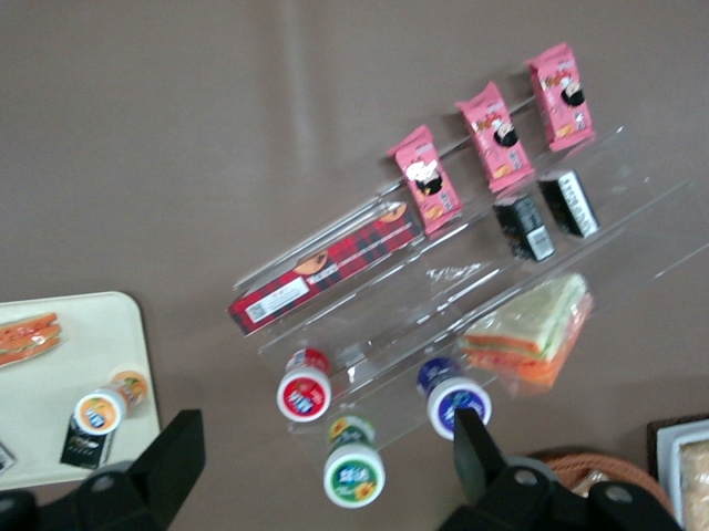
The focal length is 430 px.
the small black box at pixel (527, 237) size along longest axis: 7.7 centimeters
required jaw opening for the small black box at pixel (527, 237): 4.5 centimeters
